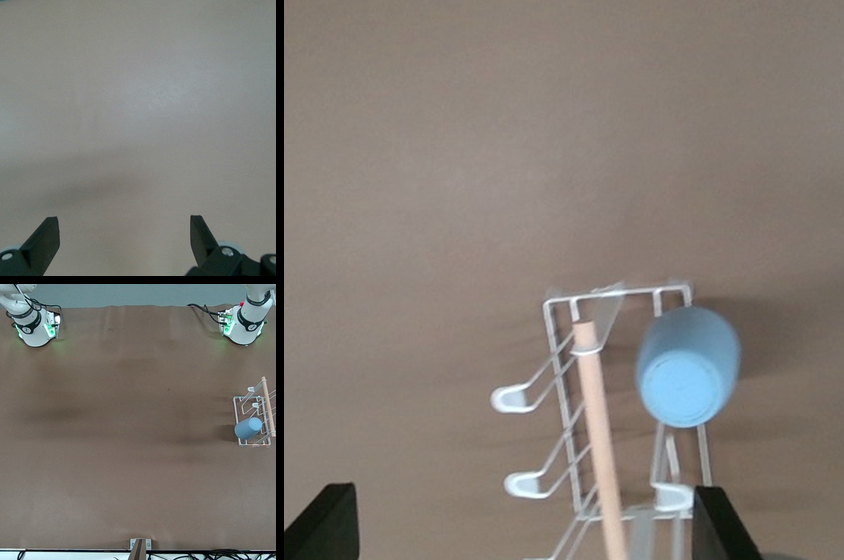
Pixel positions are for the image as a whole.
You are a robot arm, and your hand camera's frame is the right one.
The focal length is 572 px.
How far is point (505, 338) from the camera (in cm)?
56.1
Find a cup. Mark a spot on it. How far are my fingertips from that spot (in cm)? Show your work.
Where the fingertips would meet: at (524, 519), depth: about 16.4 cm
Cup: at (687, 366), depth: about 36.4 cm
Forward = object depth - fingertip depth = 36.4 - 16.4 = 20.0 cm
Right of the fingertips: about 9.1 cm
Down from the fingertips: about -2.3 cm
Straight-line distance = sqrt(forward^2 + right^2 + down^2) = sqrt(20.0^2 + 9.1^2 + (-2.3)^2) = 22.1 cm
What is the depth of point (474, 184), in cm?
53.3
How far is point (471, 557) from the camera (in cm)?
62.8
